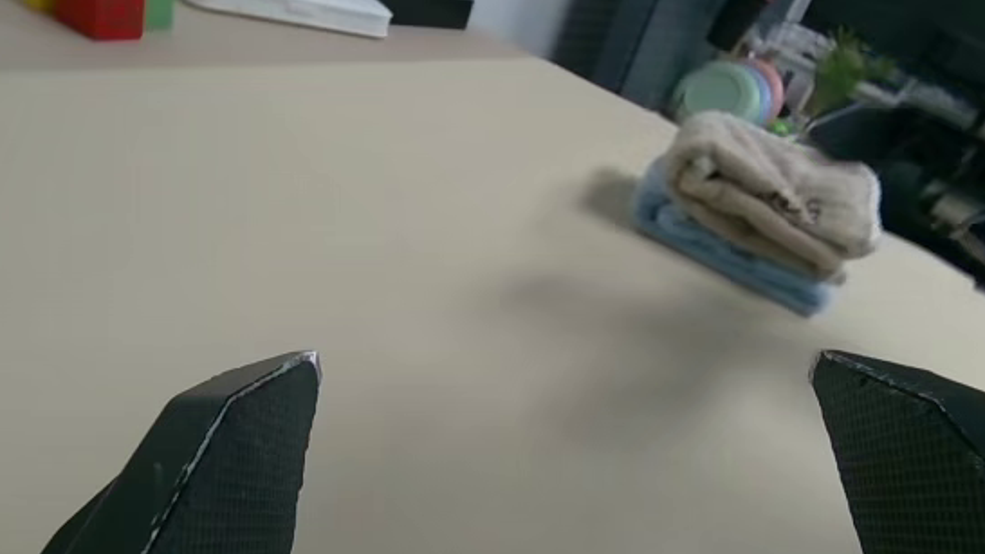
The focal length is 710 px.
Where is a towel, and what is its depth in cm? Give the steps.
Pixel: (785, 203)
Endpoints: (666, 156), (879, 236)
Apparent size = sqrt((879 - 666)**2 + (236 - 156)**2) = 228 px
Physical size ~ 15.2 cm
Depth = focal length * physical size / apparent size = 710 * 15.2 / 228 = 47.3 cm
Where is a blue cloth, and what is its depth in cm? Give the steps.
Pixel: (657, 219)
Endpoints: (637, 187), (813, 313)
Apparent size = sqrt((813 - 637)**2 + (313 - 187)**2) = 216 px
Physical size ~ 15.1 cm
Depth = focal length * physical size / apparent size = 710 * 15.1 / 216 = 49.6 cm
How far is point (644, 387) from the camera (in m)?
0.336
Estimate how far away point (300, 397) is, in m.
0.095
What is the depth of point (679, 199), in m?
0.494
